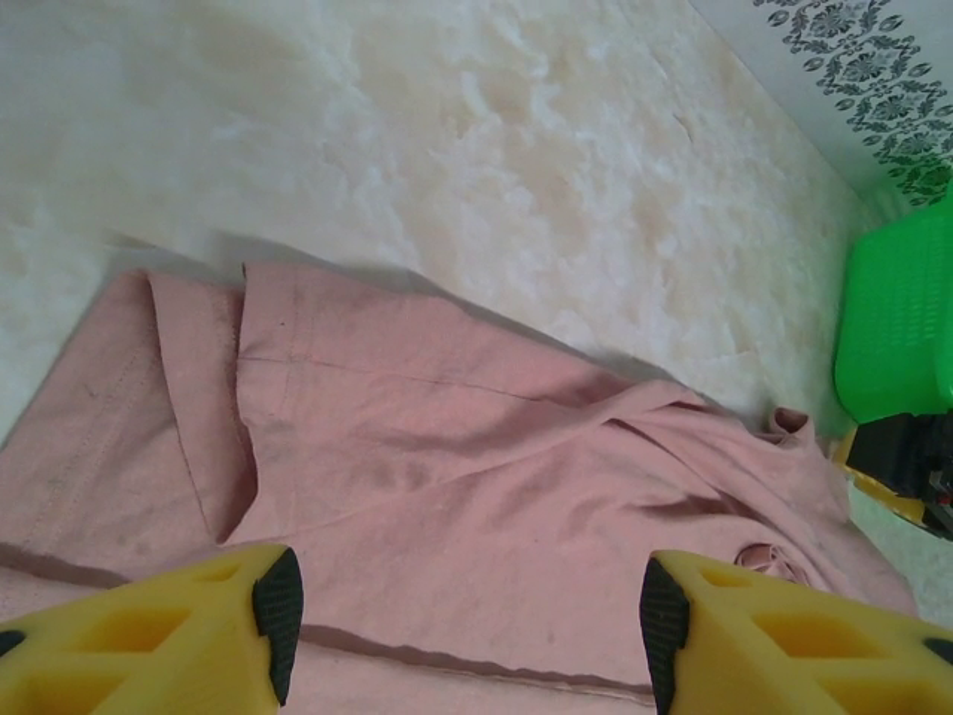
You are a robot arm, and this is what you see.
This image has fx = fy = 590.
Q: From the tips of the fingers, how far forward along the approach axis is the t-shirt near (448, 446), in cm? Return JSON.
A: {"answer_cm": 14.2}
